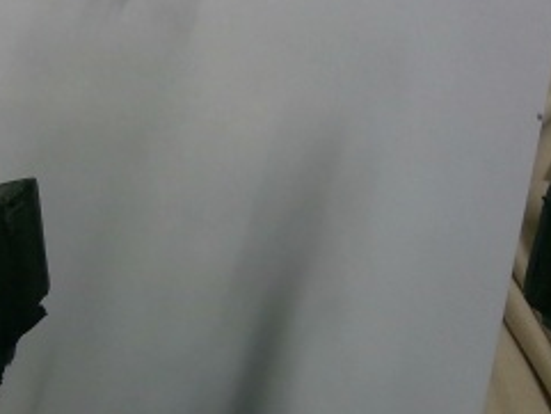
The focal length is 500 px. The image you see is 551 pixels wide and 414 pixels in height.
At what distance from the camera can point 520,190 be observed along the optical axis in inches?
7.72

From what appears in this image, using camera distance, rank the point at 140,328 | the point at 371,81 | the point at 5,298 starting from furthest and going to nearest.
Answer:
the point at 371,81 > the point at 140,328 > the point at 5,298

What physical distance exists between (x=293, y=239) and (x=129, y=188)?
2.49 inches

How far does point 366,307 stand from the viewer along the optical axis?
184mm

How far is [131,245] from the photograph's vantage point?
0.582ft

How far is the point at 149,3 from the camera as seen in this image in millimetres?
189

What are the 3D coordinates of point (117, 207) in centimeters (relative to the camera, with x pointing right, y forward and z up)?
(-5.8, 17.9, 0.0)

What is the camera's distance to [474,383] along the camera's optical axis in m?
0.18

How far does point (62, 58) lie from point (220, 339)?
0.12 metres

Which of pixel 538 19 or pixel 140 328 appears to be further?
pixel 538 19

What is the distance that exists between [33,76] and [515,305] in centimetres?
23.0

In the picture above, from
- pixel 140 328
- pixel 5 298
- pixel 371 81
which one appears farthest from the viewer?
pixel 371 81

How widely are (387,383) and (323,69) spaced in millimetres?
118

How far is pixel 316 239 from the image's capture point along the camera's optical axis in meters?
0.18

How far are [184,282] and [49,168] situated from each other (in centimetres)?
6.5

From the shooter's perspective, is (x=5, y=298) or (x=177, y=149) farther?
(x=177, y=149)

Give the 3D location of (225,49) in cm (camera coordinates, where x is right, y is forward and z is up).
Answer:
(-2.0, 19.0, 6.2)

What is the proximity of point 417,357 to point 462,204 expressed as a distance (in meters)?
0.06

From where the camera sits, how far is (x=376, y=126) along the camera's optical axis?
0.19 metres

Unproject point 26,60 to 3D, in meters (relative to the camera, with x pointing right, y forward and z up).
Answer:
(-0.096, 0.181, 0.056)

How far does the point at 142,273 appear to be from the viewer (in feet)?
0.58

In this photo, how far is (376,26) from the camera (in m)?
0.20
